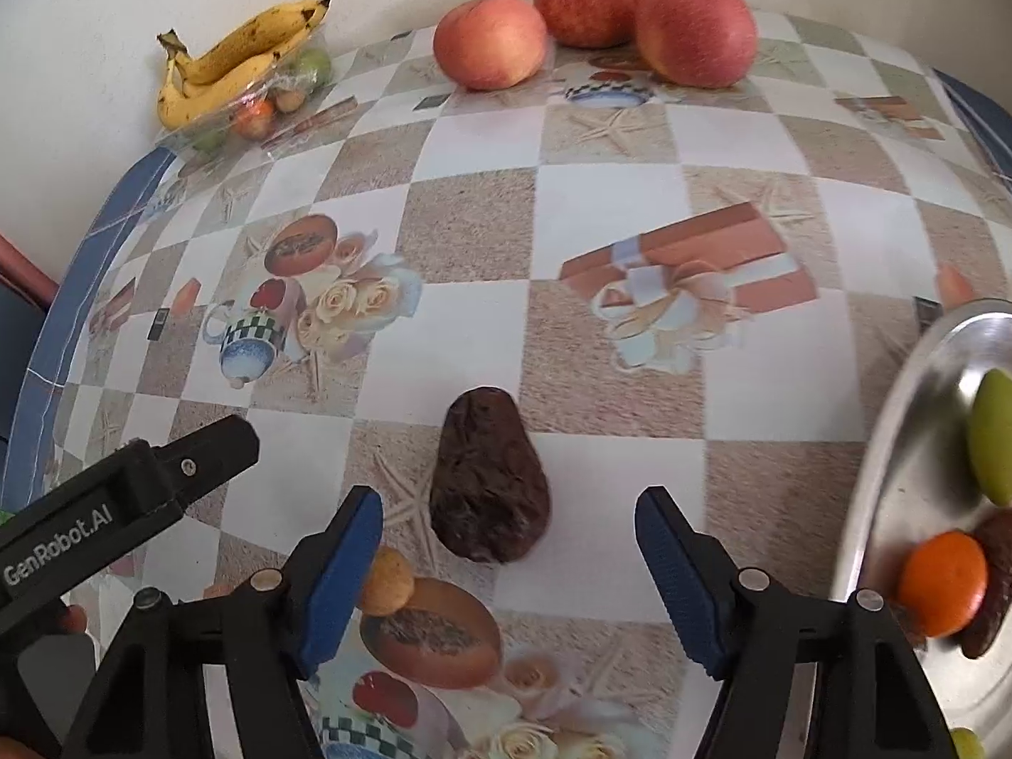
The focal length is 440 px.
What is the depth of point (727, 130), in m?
0.178
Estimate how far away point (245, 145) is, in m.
0.306
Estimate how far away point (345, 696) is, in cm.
12.5
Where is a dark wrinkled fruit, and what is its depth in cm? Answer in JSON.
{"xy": [489, 501], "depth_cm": 11.5}
